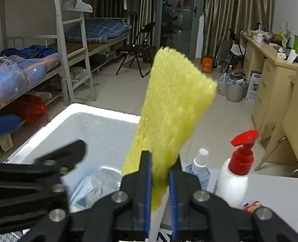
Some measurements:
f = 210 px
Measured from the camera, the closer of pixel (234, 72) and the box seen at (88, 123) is the box seen at (88, 123).
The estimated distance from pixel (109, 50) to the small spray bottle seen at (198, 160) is 3.13 m.
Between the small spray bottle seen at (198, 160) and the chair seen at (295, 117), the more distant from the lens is the chair.
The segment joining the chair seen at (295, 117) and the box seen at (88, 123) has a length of 1.11 m.
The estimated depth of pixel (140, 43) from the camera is 3.10 m.
